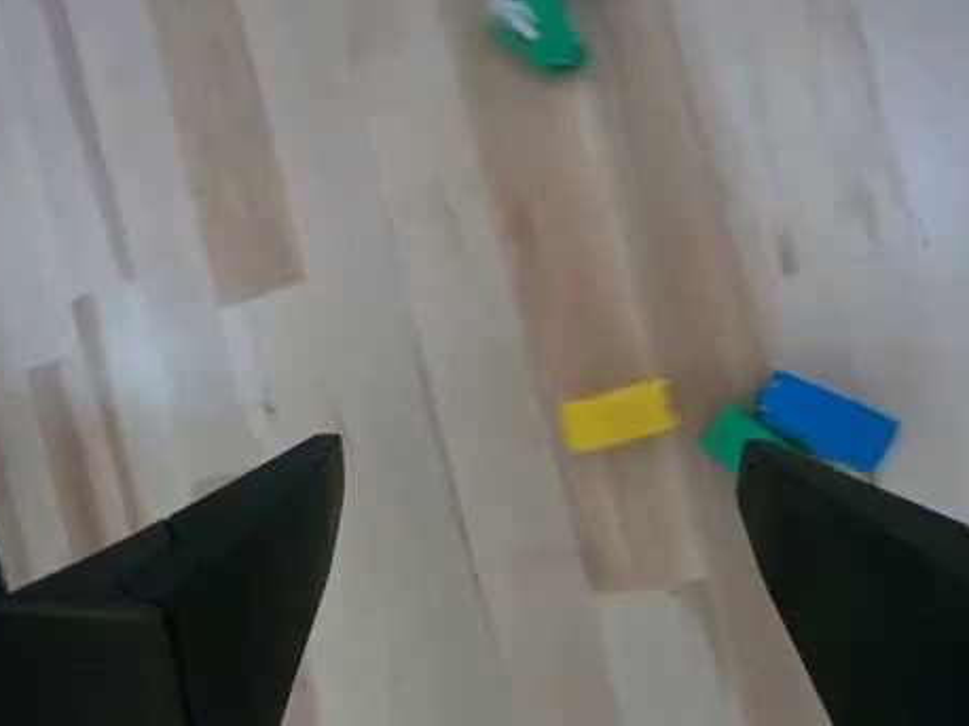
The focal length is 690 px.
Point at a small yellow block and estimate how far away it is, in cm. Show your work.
Location: (627, 415)
Opposite edges: (562, 431), (669, 403)
Apparent span = √((669 - 562)² + (431 - 403)²) = 111 px
Real span ≈ 3.7 cm
Distance from the camera = focal length · real span / apparent span = 690 · 3.7 / 111 = 23.0 cm
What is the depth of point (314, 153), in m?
0.282
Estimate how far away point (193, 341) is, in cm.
31.2
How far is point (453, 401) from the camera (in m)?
0.271
